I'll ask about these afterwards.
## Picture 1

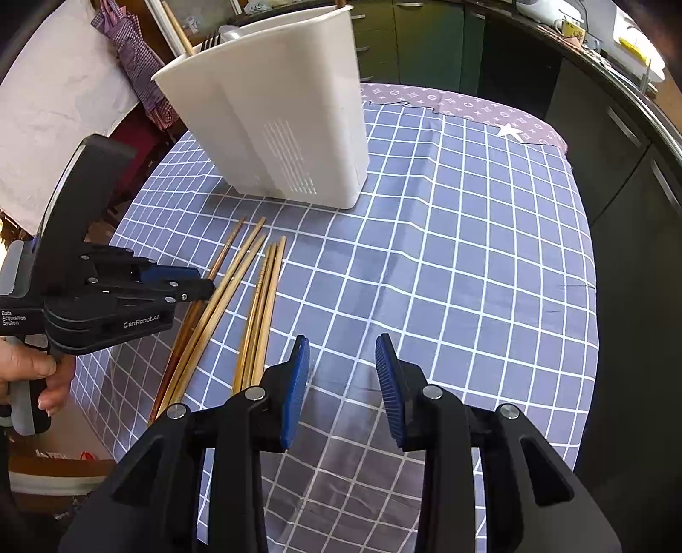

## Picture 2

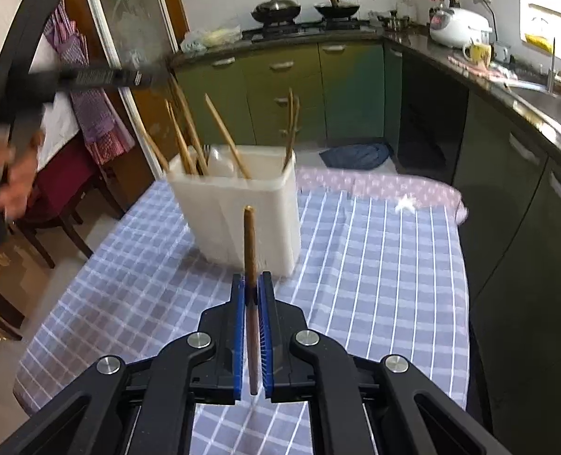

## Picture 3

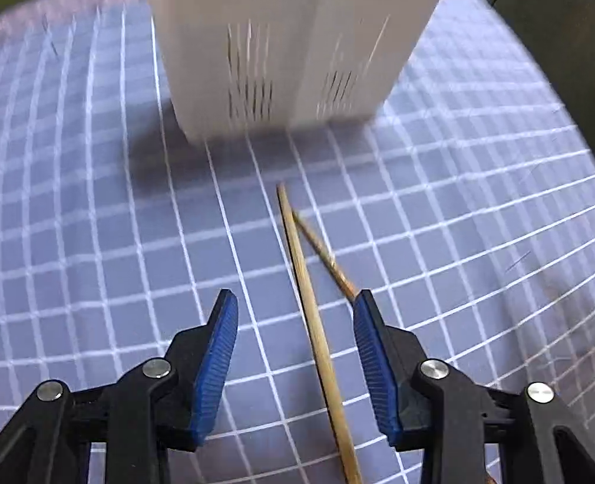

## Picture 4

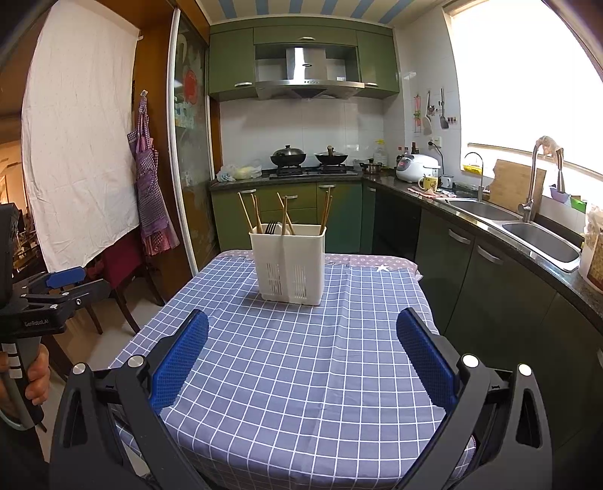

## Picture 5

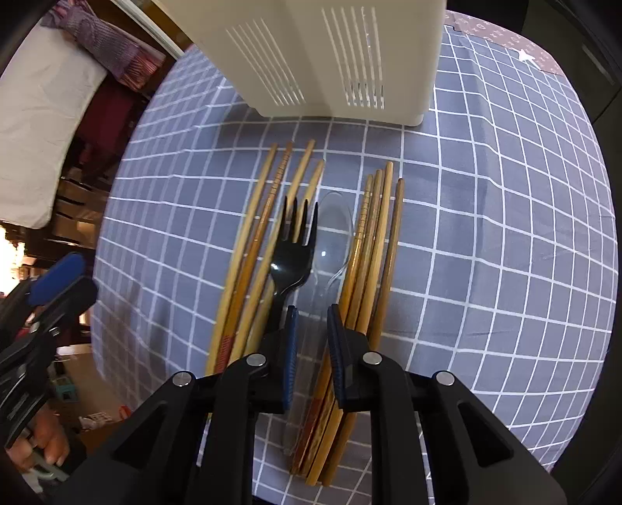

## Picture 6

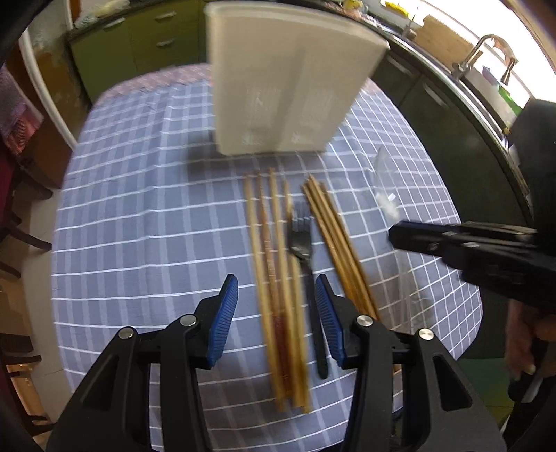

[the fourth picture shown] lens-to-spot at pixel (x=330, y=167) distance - 200 centimeters
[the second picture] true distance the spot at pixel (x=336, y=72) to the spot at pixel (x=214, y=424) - 173 centimeters
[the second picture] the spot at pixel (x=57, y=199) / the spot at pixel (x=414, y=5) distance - 256 centimeters
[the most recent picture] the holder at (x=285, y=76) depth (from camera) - 17 centimeters
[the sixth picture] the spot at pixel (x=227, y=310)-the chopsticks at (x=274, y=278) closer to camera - the spot at pixel (x=227, y=310)
